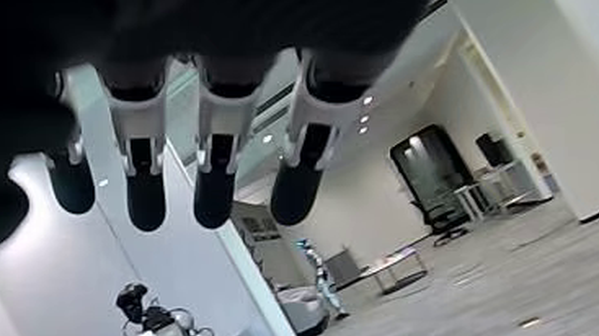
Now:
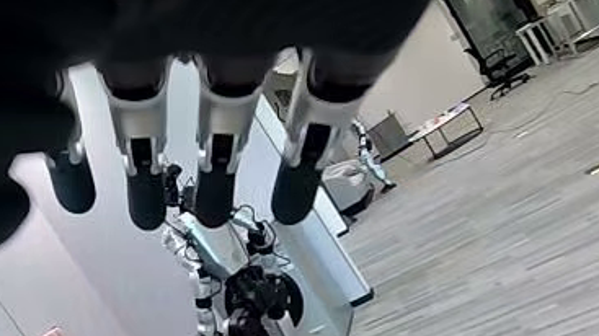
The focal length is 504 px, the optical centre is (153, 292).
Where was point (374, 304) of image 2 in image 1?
out of view
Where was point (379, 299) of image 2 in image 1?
out of view
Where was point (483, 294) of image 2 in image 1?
out of view
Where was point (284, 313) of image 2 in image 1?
out of view
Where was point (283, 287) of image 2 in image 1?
out of view
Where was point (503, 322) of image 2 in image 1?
out of view
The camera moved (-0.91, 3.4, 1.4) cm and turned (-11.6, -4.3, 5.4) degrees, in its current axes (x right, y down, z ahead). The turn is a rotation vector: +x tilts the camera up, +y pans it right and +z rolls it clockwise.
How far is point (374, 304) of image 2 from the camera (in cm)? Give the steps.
In image 1: out of view, so can't triangulate
Estimated depth ≈ 214.3 cm
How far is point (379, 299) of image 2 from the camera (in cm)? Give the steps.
In image 1: out of view, so can't triangulate
Estimated depth ≈ 215.5 cm
